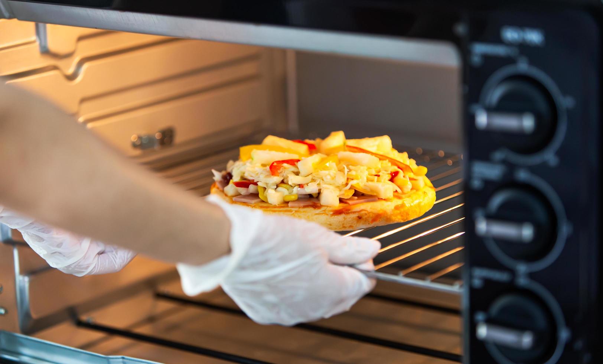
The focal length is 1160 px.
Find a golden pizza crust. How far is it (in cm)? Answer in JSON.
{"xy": [354, 212], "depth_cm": 108.8}
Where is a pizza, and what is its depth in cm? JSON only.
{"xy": [328, 182], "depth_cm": 110.6}
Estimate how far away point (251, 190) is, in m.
1.135
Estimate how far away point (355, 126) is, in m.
1.373
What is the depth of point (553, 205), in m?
0.781
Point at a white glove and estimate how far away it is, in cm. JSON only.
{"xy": [283, 268], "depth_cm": 87.2}
